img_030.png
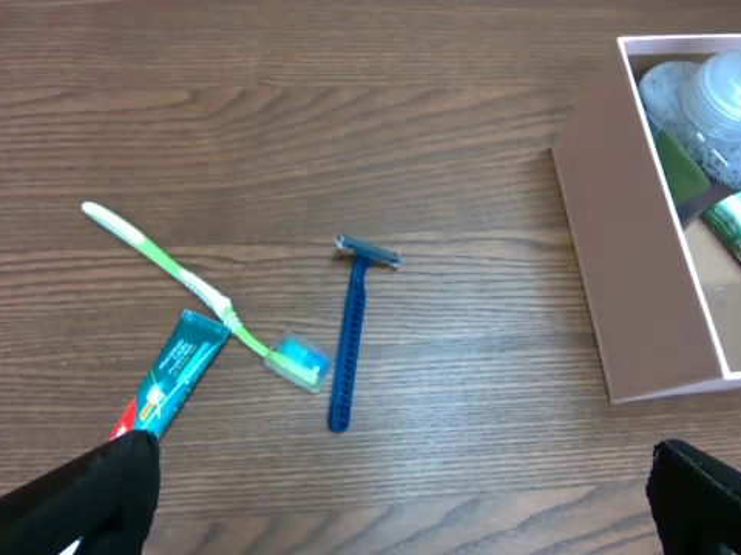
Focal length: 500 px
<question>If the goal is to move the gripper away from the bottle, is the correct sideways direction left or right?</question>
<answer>left</answer>
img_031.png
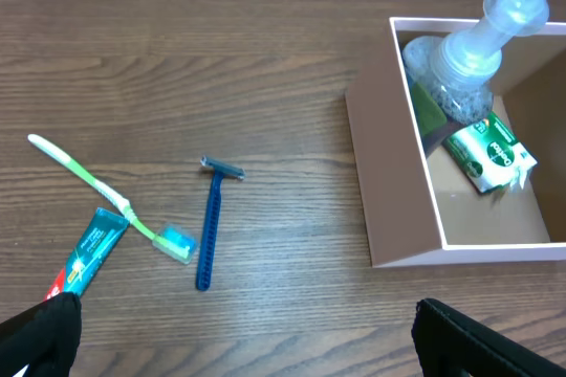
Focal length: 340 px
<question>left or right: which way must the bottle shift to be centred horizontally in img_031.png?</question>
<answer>left</answer>
